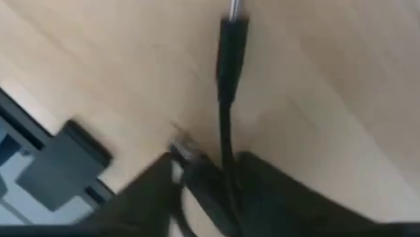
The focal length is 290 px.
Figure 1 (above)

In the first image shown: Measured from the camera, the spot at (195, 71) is 0.09 m away.
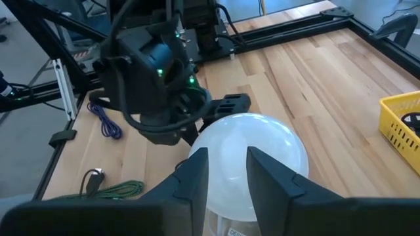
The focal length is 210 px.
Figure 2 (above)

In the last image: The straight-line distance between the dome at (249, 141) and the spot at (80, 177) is 0.36 m.
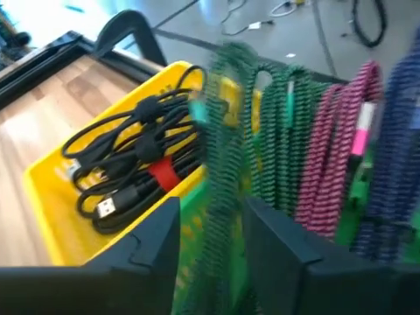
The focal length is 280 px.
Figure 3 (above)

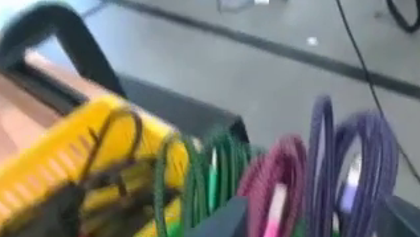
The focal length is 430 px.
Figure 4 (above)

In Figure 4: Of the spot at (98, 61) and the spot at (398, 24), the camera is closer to the spot at (98, 61).
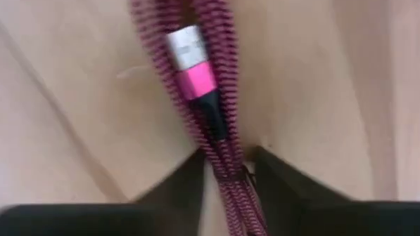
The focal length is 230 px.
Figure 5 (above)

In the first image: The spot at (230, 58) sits 0.08 m from the camera.
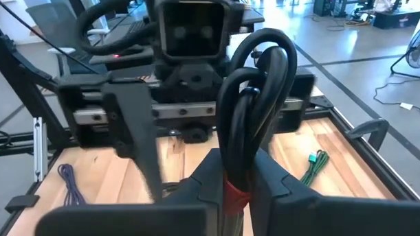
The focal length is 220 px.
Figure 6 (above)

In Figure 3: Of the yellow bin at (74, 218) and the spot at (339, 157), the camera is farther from the yellow bin at (74, 218).
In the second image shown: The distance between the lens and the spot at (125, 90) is 0.20 m.
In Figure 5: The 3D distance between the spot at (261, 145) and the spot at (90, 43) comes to 0.08 m.
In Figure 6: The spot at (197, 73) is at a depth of 0.16 m.
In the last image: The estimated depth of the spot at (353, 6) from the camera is 4.12 m.
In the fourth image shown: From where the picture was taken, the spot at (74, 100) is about 0.36 m away.
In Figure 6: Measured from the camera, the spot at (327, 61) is 2.78 m away.
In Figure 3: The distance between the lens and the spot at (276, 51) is 1.83 m.
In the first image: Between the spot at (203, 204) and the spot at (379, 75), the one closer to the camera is the spot at (379, 75).
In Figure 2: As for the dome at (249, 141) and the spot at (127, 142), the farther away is the spot at (127, 142).
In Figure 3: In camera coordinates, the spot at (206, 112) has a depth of 0.14 m.
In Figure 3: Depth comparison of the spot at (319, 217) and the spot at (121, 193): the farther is the spot at (121, 193).
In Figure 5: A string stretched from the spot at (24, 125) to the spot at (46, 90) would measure 0.02 m.
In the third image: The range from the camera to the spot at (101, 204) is 0.19 m.
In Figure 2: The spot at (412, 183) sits 0.28 m from the camera.
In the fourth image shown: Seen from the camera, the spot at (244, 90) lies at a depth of 1.74 m.
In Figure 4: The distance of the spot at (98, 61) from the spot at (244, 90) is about 1.27 m.
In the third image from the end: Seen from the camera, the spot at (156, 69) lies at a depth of 2.06 m.
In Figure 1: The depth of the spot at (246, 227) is 0.10 m.
